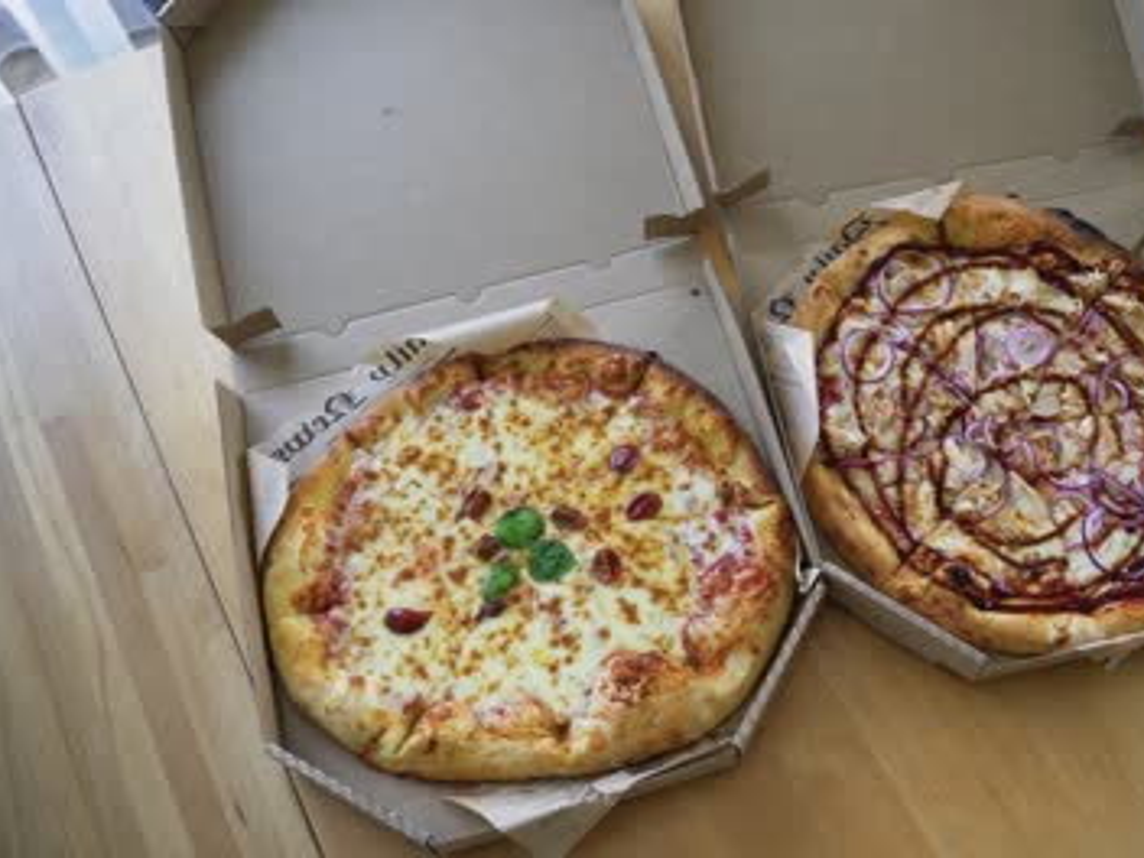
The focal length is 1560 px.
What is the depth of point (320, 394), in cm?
92.9
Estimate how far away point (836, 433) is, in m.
0.924
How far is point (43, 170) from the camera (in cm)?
96.6
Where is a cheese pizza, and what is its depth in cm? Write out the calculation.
Location: (531, 570)
Opposite edges: (271, 628), (784, 511)
Apparent span = √((784 - 271)² + (628 - 511)²) = 526 px
Real span ≈ 30.0 cm
Distance from the camera = focal length × real span / apparent span = 1560 × 30.0 / 526 = 89.0 cm
